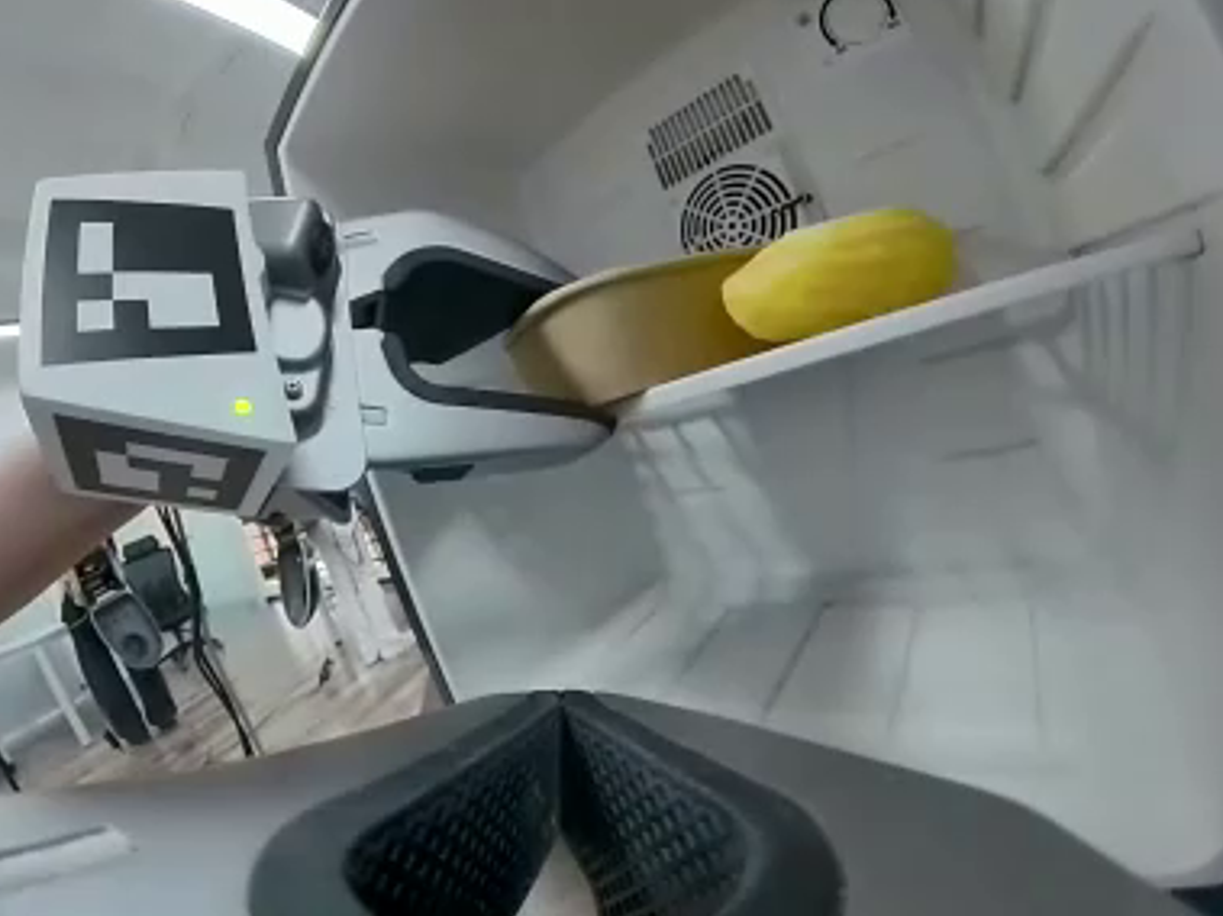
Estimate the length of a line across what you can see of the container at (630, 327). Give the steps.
Actual span ≈ 4.8 cm
Opposite edges: (625, 269), (661, 386)
Span in pixels = √((661 - 625)² + (386 - 269)²) = 122 px
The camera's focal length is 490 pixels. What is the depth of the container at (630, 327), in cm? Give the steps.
Distance = focal length · actual span / span in pixels = 490 · 4.8 / 122 = 19.3 cm
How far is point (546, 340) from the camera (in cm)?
20.2
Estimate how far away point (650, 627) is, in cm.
35.7
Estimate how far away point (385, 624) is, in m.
3.02
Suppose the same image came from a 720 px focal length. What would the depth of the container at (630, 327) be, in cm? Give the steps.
Distance = focal length · actual span / span in pixels = 720 · 4.8 / 122 = 28.3 cm
